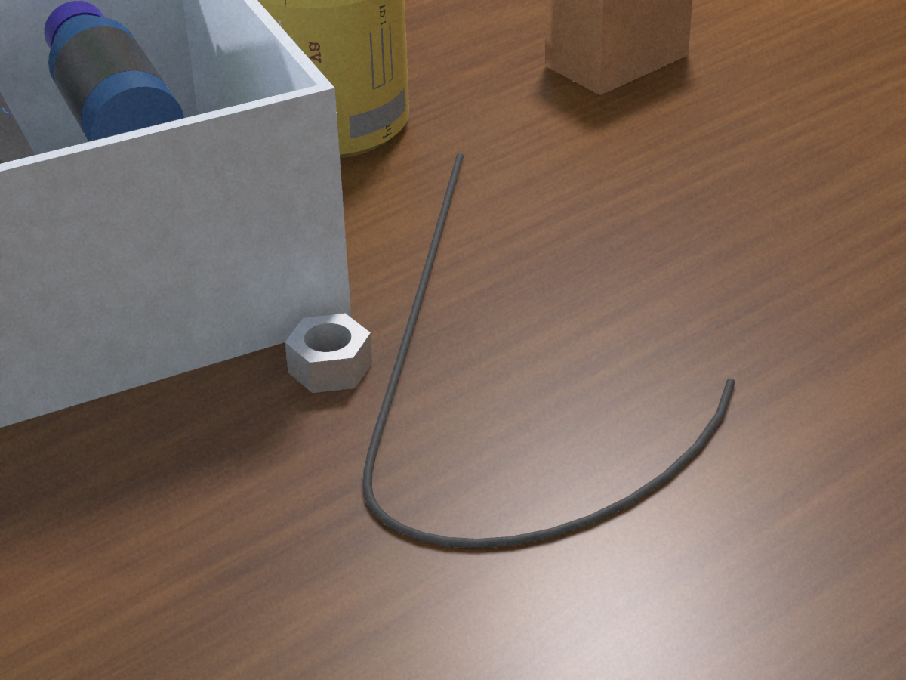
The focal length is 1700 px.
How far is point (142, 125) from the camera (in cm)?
74.3
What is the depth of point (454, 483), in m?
0.68
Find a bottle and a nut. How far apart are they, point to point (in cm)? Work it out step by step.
Bottle: pixel (105, 73), depth ≈ 74.2 cm
Nut: pixel (328, 353), depth ≈ 72.4 cm
Difference in the image plane ≈ 15.7 cm
Depth difference = 74.2 - 72.4 = 1.8 cm
Total distance = √(difference in the image plane² + depth difference²) = √(15.7² + 1.8²) = 15.8 cm
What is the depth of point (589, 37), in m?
0.91
